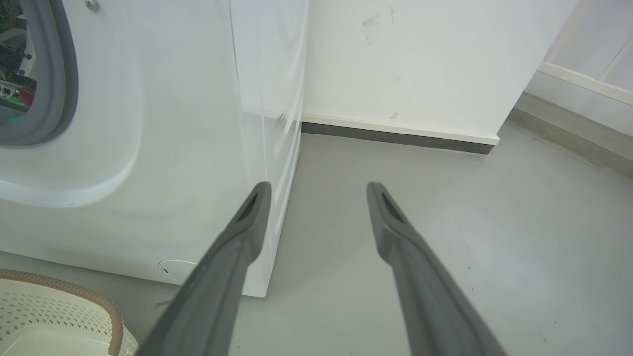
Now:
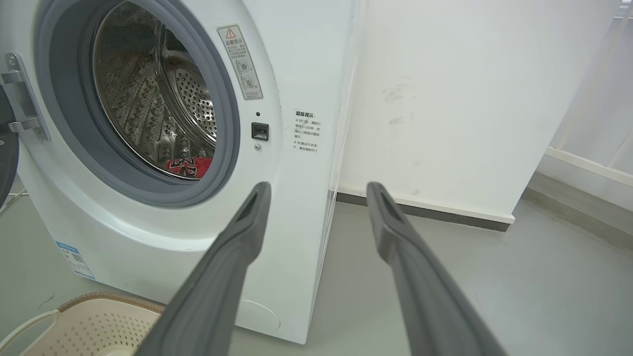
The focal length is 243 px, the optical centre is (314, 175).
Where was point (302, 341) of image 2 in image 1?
[262, 294]
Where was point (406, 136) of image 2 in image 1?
[384, 41]
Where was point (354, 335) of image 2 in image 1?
[324, 280]
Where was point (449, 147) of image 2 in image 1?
[436, 54]
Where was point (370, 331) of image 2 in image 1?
[342, 273]
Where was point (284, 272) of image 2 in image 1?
[210, 225]
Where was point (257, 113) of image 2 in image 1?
out of view
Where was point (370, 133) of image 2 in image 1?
[339, 40]
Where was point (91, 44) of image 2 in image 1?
out of view
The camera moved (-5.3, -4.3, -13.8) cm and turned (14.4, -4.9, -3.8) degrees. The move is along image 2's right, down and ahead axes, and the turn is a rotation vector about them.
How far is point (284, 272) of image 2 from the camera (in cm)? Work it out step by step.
Match in image 1: (210, 225)
Lens distortion: small
Without the rotation = (210, 225) rotated by (-14.4, 4.9, 3.8) degrees = (221, 284)
Shift in x = 221 - 284 = -63 px
Pixels from centre = 221 - 314 = -93 px
Depth = (focal length * move right - pixels from centre * move ahead) / shift = (243 * (-5.3) - (-93) * (-13.8)) / (-63) = (-1287.9 - 1283.4) / (-63) = -2571.3 / (-63) = 40.8 cm
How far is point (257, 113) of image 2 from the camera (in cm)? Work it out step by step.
Match in image 1: out of view, so can't triangulate
Estimated depth ~ 30.7 cm
